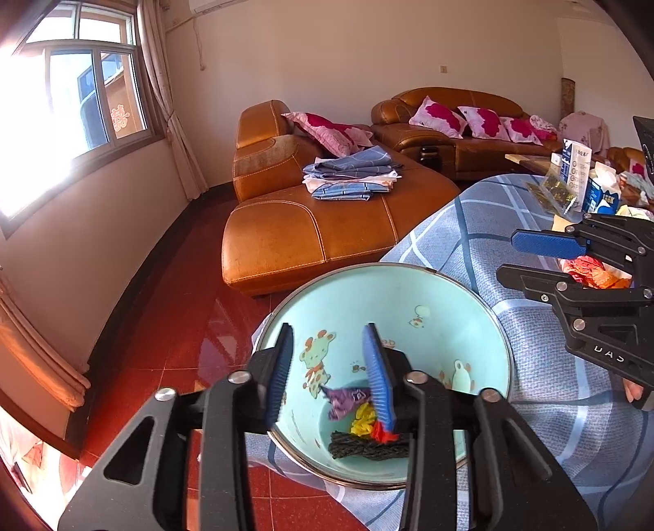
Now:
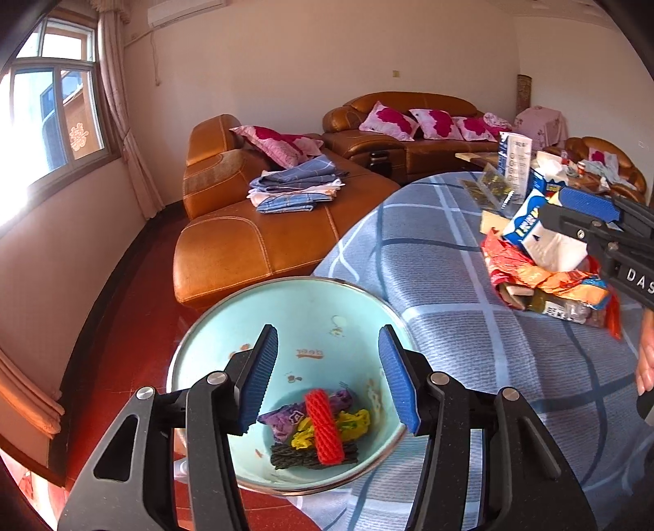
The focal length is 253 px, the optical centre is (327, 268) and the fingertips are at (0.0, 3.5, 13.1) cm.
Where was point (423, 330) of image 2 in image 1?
[515, 323]
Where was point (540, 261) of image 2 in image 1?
[608, 266]
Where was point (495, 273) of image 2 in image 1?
[572, 274]
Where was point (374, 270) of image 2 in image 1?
[462, 262]
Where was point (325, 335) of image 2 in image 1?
[404, 325]
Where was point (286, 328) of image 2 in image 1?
[365, 315]
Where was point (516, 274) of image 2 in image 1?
[591, 277]
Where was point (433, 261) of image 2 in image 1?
[517, 258]
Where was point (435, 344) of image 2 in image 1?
[527, 336]
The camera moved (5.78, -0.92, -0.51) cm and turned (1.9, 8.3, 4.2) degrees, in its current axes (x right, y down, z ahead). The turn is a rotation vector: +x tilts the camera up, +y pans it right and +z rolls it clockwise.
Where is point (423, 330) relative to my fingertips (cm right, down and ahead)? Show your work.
Same point in image 1: (515, 323)
Lens distortion: too large to triangulate
Depth by eye ≈ 18.9 cm
Right of the camera ≈ 7.7 cm
Down from the camera ≈ 5.0 cm
From the fingertips = (right, down, depth) - fingertips = (7.7, 5.0, 18.9) - (0.0, 3.5, 13.1) = (7.7, 1.5, 5.8) cm
Between the fingers? no
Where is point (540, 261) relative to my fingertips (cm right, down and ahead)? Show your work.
Same point in image 1: (608, 266)
Lens distortion: too large to triangulate
Depth by eye ≈ 16.4 cm
Right of the camera ≈ 18.8 cm
Down from the camera ≈ -0.6 cm
From the fingertips = (right, down, depth) - fingertips = (18.8, -0.6, 16.4) - (0.0, 3.5, 13.1) = (18.8, -4.1, 3.3) cm
Between the fingers? no
